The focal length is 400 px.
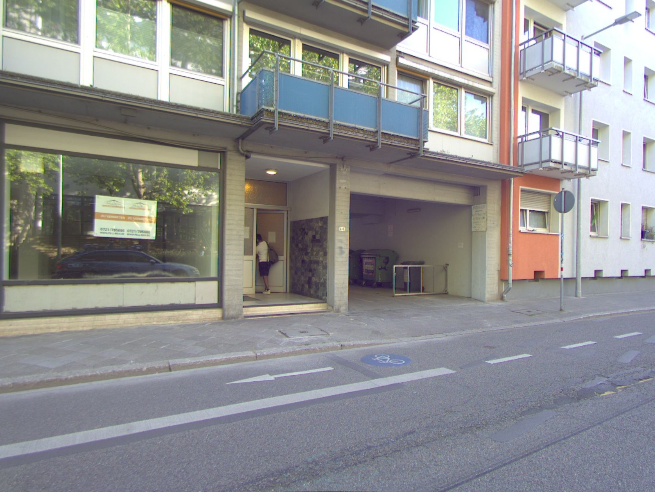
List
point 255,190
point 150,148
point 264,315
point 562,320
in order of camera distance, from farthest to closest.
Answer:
1. point 255,190
2. point 562,320
3. point 264,315
4. point 150,148

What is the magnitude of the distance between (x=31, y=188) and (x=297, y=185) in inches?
278

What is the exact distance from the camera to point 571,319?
30.8 ft

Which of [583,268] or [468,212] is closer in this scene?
[468,212]

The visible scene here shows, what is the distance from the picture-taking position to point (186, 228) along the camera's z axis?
37.6 feet

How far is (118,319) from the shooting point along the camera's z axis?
7.32 metres

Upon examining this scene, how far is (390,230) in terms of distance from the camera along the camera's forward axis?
1620 centimetres

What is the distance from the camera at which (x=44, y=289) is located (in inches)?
269

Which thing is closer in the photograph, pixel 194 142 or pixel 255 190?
pixel 194 142

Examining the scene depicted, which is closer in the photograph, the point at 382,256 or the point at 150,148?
the point at 150,148

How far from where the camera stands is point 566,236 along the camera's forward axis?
13861 mm

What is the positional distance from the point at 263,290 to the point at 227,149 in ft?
13.8

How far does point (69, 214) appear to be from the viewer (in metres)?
18.8

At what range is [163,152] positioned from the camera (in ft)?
25.2

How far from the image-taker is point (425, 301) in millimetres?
11014

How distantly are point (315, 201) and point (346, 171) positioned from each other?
1.14 m

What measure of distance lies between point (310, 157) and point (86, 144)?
14.3 ft

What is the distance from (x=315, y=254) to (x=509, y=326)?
183 inches

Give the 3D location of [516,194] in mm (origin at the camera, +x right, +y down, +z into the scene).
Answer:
(5900, -1537, 12491)

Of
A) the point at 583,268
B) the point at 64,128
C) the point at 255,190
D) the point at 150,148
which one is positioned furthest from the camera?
the point at 583,268

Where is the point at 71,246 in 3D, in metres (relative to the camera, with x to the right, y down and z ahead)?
(-11.81, 0.03, 18.80)

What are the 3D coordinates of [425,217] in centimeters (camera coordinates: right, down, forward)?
(350, -97, 1444)

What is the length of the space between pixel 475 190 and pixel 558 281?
4.73 m
